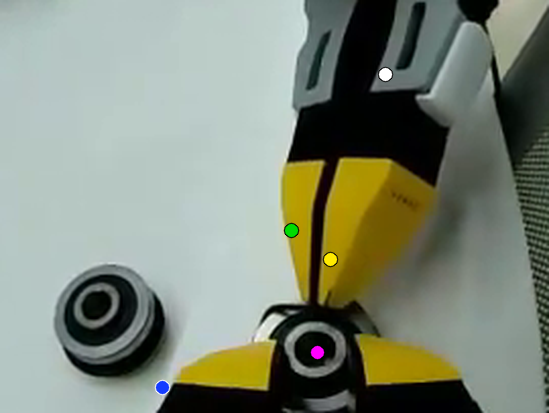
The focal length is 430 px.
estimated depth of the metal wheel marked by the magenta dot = 133 millimeters
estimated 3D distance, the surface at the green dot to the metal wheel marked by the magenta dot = 42 millimeters
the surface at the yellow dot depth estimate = 127 millimeters
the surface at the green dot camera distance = 146 millimeters
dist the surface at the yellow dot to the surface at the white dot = 60 millimeters
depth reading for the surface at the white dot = 127 millimeters
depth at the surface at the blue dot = 146 millimeters
